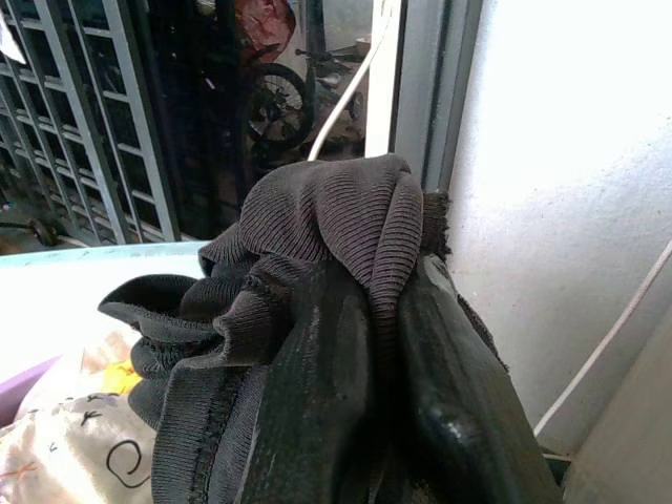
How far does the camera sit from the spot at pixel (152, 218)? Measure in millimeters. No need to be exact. Approx. 1122mm.
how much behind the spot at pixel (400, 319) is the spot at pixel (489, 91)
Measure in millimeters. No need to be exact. Approx. 518mm.
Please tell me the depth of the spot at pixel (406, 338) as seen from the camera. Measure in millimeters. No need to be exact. Approx. 65mm.
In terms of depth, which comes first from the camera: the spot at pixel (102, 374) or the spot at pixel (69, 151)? The spot at pixel (102, 374).
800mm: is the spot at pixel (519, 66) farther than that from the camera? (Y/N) N.
